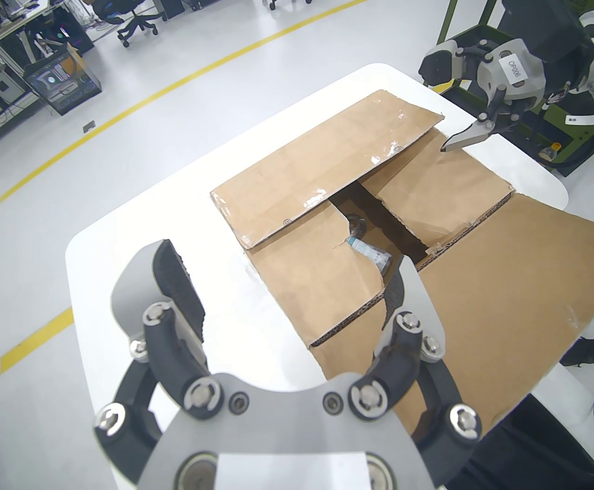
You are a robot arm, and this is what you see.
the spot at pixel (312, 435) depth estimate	5.2 cm
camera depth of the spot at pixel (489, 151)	45.2 cm
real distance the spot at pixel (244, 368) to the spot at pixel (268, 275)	20.8 cm
